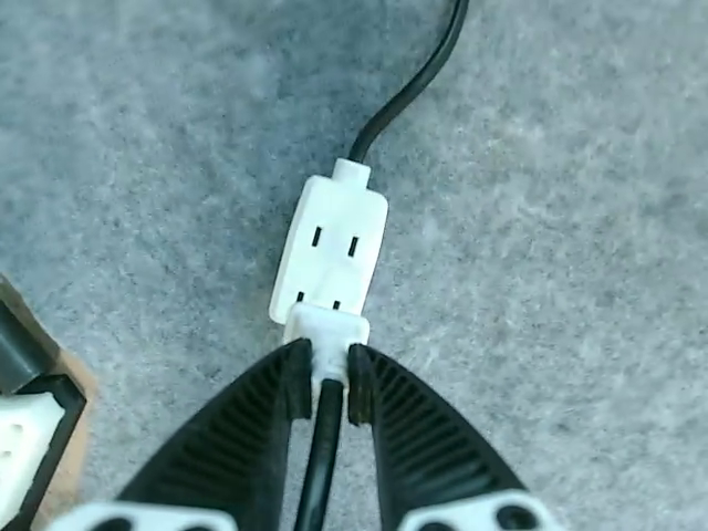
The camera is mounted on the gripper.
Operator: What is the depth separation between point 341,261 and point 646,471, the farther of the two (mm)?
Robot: Approx. 32 mm
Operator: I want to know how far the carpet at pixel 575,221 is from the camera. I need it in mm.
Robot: Approx. 183 mm
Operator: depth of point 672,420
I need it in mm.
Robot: Approx. 195 mm
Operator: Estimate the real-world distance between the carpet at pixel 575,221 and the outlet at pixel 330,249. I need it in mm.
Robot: Approx. 91 mm
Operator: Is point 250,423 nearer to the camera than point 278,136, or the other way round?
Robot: Point 250,423
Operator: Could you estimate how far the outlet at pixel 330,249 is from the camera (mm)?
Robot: Approx. 165 mm
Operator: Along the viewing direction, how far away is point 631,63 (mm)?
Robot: Approx. 176 mm
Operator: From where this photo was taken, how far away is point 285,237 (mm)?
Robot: Approx. 180 mm
